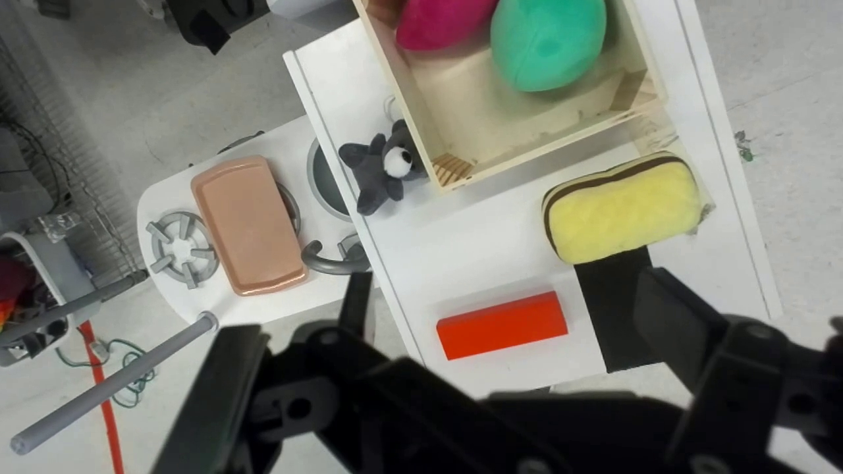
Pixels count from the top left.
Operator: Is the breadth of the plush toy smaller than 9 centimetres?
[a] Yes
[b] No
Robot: [a] Yes
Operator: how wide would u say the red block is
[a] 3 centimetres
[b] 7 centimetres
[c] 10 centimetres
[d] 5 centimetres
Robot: [a] 3 centimetres
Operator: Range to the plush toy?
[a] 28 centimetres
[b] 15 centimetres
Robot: [a] 28 centimetres
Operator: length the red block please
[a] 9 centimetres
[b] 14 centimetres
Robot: [a] 9 centimetres
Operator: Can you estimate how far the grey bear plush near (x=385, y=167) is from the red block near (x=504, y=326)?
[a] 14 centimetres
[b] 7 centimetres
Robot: [a] 14 centimetres
